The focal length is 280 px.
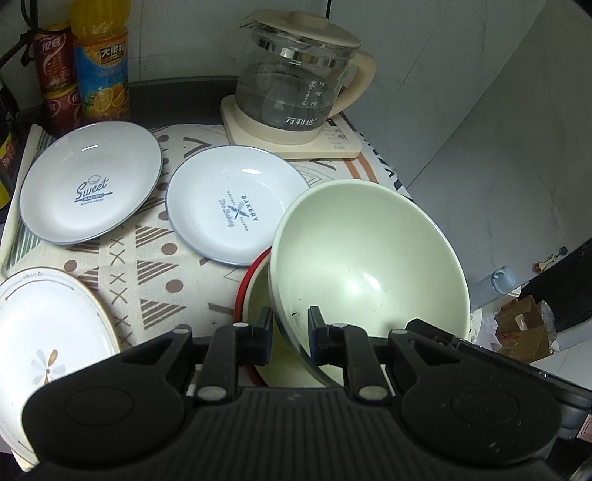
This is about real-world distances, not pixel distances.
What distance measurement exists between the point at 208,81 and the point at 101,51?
20.9cm

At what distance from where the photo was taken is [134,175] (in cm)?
29.6

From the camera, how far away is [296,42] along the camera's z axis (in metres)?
0.25

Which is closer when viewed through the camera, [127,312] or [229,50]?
[127,312]

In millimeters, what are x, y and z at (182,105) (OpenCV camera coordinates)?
(-178, -231, 379)

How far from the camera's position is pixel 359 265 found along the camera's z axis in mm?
215

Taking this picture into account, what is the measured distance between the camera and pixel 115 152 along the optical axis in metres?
0.30

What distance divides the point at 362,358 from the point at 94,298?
232 millimetres

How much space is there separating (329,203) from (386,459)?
0.16 metres

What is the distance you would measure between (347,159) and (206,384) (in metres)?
0.43

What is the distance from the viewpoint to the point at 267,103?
0.32m

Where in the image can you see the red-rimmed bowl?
(255,307)

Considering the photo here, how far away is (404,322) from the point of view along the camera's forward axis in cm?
20.2

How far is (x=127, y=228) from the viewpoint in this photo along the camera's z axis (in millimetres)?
269

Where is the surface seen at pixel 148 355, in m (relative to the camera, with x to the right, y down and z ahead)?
(-0.048, 0.035, 0.077)

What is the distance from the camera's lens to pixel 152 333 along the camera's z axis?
227mm

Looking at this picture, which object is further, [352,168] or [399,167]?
[399,167]

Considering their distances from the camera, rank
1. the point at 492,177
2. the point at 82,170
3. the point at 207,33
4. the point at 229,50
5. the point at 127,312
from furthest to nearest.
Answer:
the point at 492,177, the point at 229,50, the point at 207,33, the point at 82,170, the point at 127,312
